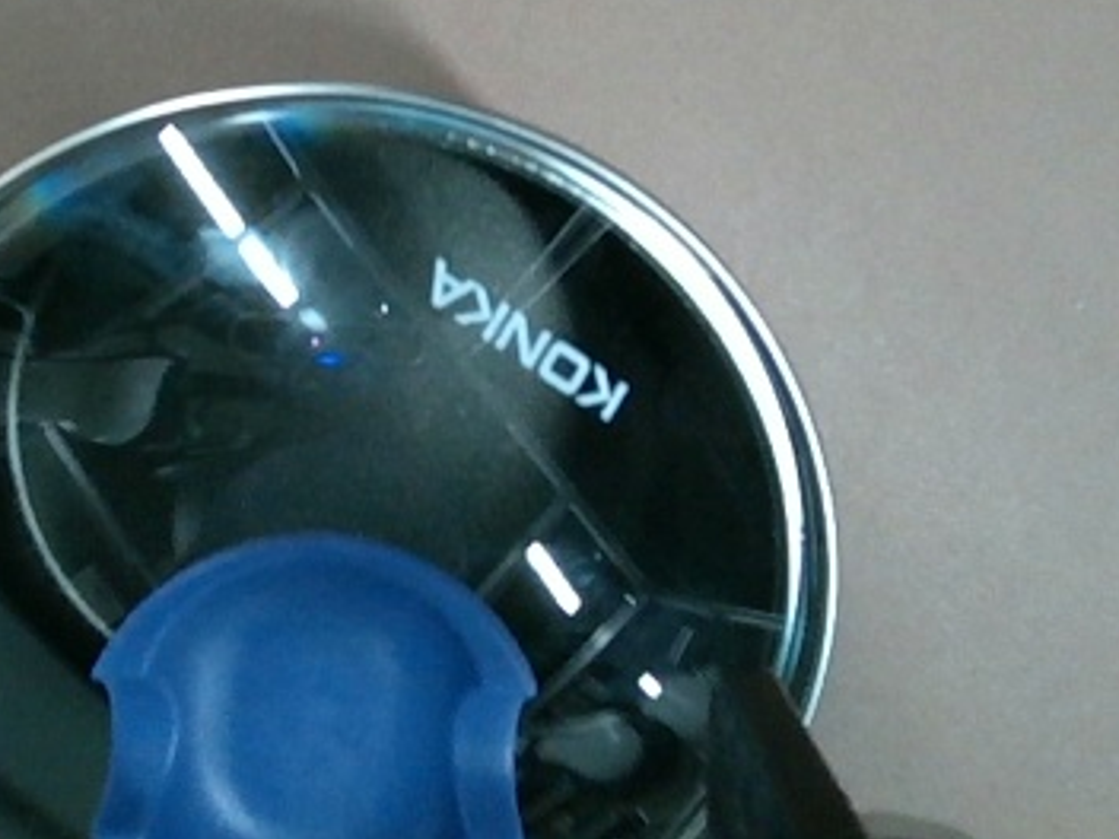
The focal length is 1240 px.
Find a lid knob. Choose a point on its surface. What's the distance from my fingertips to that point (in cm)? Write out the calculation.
Where the fingertips would meet: at (349, 737), depth ≈ 16.4 cm
Lid knob: at (313, 742), depth ≈ 16.0 cm
Forward = object depth - fingertip depth = 16.0 - 16.4 = -0.4 cm
Right of the fingertips ≈ -0.4 cm
Down from the fingertips ≈ -0.1 cm
Distance = sqrt(forward^2 + right^2 + down^2) = sqrt((-0.4)^2 + (-0.4)^2 + (-0.1)^2) = 0.6 cm
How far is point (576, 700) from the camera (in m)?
0.236
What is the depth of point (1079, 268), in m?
0.289
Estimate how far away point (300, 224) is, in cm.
21.9
